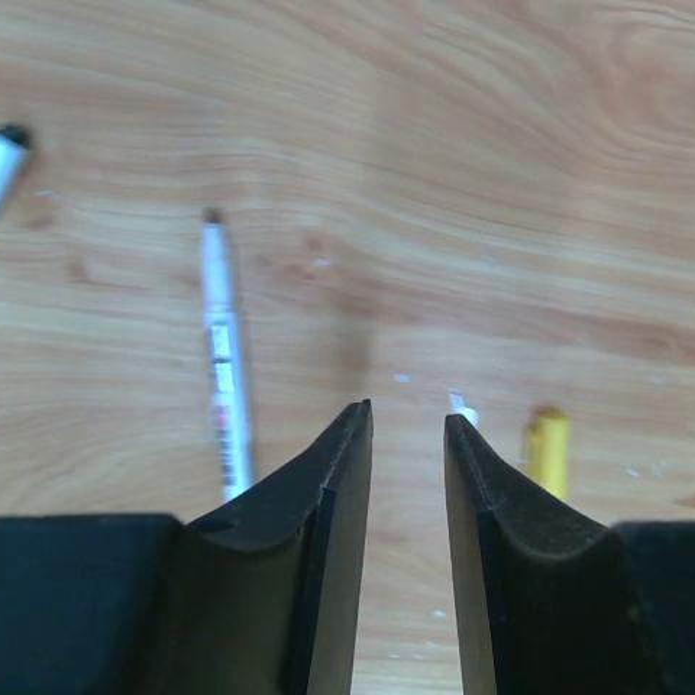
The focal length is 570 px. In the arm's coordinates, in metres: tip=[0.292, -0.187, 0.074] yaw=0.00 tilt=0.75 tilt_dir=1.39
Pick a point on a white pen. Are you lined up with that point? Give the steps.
White pen: pixel (2, 155)
Going straight down, the gripper lands at: (379, 379)
Offset right in the image ≈ -0.118 m
Offset up in the image ≈ 0.072 m
Image right, in the arm's axes = (cos(yaw), sin(yaw)) = (cos(0.00), sin(0.00)) = (1.000, 0.000)
Image up, in the arm's axes = (-sin(yaw), cos(yaw)) = (0.000, 1.000)
Move = offset right × image right + offset up × image up = -0.118 × (1.000, 0.000) + 0.072 × (0.000, 1.000) = (-0.118, 0.072) m
Goal = tip + move = (0.292, -0.187) + (-0.118, 0.072) = (0.174, -0.115) m
Distance to move = √((-0.118)² + 0.072²) = 0.138 m
Lined up (within 0.02 m)? 0.138 ≥ 0.02, so no
